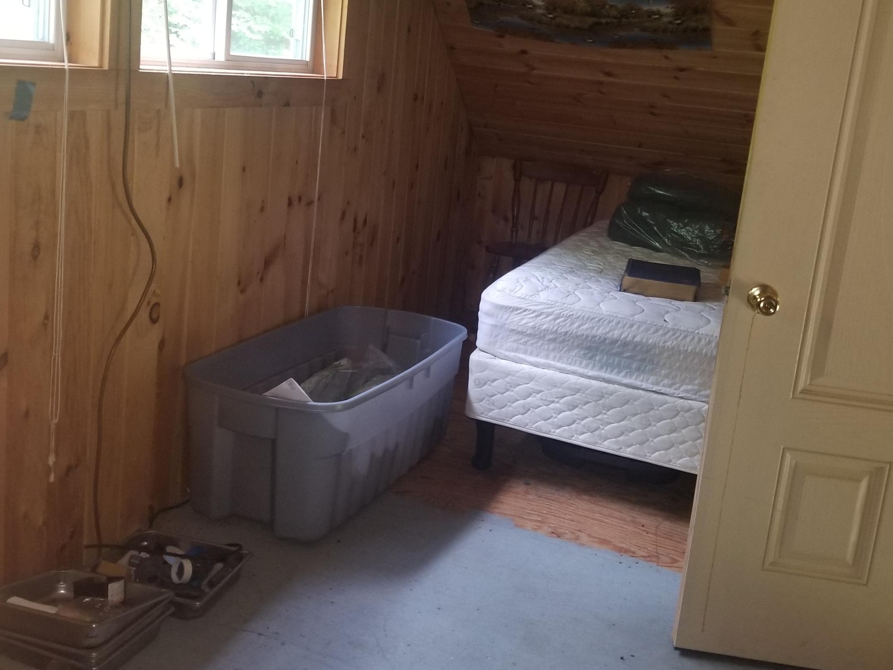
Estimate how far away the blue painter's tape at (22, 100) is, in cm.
189.2
